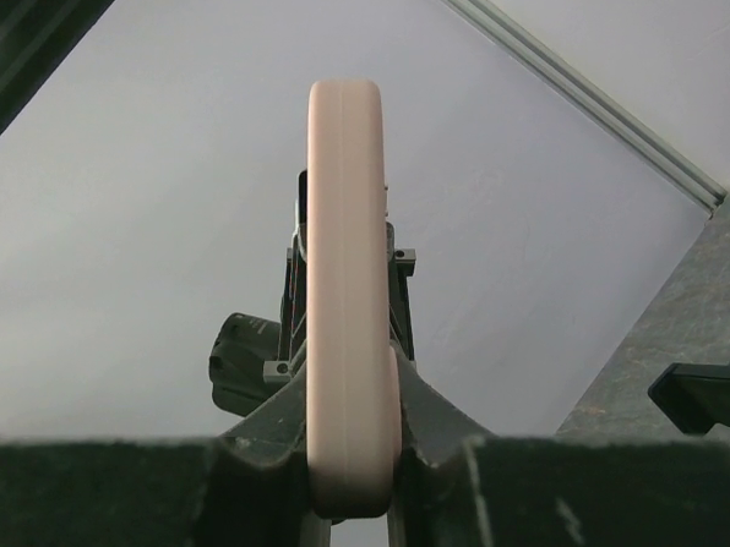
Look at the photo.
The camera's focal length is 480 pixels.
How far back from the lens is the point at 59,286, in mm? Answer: approx. 726mm
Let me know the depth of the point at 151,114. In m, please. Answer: approx. 0.739m
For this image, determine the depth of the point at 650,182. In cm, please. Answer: approx. 76.6cm
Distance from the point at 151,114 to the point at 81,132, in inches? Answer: approx. 4.3in
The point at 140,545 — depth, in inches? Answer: approx. 1.2in
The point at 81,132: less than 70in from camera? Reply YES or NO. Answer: YES
